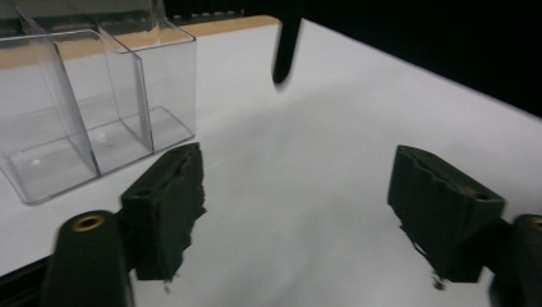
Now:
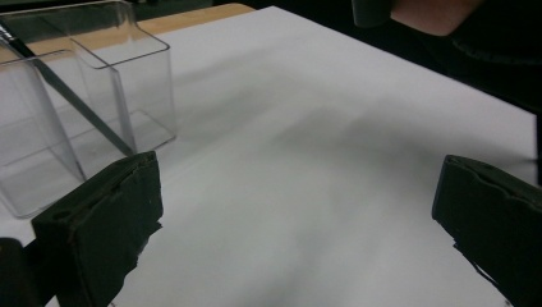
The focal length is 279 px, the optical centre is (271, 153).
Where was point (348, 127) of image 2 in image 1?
[374, 140]
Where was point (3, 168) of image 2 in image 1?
[18, 152]
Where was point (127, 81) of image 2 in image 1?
[150, 74]
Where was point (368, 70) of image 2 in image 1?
[397, 85]
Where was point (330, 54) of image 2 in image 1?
[357, 67]
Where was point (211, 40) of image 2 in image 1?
[238, 47]
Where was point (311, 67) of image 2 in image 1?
[337, 78]
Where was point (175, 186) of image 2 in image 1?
hidden
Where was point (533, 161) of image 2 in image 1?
out of view
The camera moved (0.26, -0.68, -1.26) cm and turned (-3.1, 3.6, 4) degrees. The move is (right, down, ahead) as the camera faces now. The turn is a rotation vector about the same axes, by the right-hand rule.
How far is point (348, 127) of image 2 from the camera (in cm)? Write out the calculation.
Same point in image 1: (374, 140)
Lens distortion: small
Without the rotation = (374, 140) rotated by (3.1, -3.6, -4) degrees = (353, 119)
Shift in y = 119 - 127 = -8 px, too small to triangulate
Depth ≈ 31.4 cm
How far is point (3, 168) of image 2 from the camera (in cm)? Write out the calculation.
Same point in image 1: (18, 152)
Lens distortion: small
Without the rotation = (18, 152) rotated by (3.1, -3.6, -4) degrees = (-16, 156)
Shift in x = -16 - 3 = -19 px
Pixels from centre = -16 - 271 = -287 px
Depth = (focal length * move right - pixels from centre * move ahead) / shift = (279 * 0.26 - (-287) * (-1.26)) / (-19) = (72.54 - 361.62) / (-19) = -289.08 / (-19) = 15.2 cm
